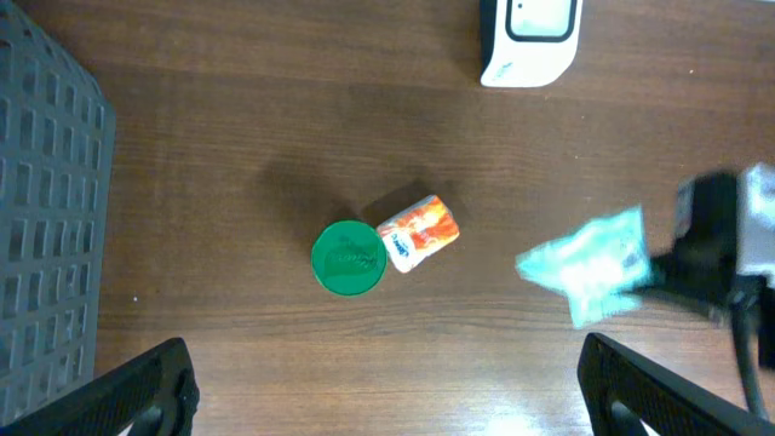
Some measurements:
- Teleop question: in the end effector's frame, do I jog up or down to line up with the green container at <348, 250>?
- Move down.
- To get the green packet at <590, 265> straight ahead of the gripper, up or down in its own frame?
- It's down.
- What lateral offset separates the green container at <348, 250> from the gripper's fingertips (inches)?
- 1.4 in to the left or so.
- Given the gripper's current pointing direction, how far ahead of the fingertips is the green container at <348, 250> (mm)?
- It's 222 mm.
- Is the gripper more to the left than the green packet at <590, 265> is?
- Yep
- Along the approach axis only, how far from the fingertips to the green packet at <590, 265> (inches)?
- 6.1 in along the approach axis.
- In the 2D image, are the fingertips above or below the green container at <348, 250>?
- The fingertips appear below the green container at <348, 250> in the 2D image.
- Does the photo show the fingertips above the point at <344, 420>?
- Yep.
